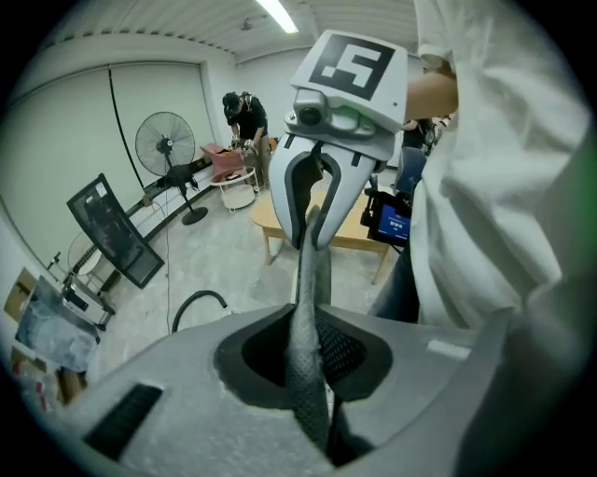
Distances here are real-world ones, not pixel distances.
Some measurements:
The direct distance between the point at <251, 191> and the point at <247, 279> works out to 132 centimeters.
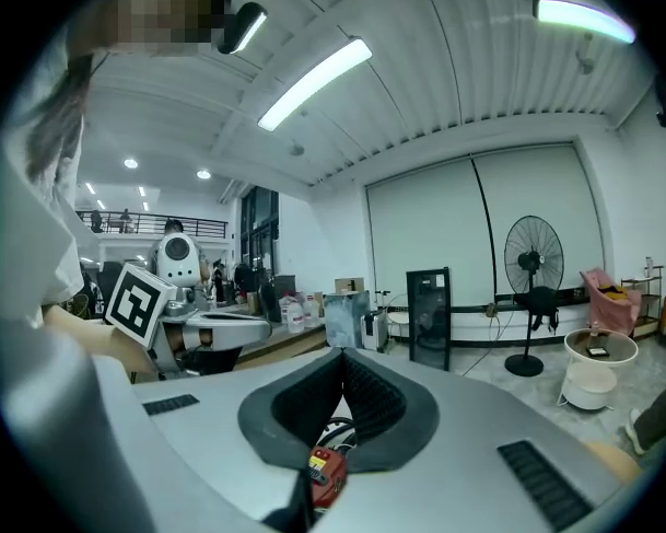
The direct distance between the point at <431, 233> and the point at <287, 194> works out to 262 centimeters.
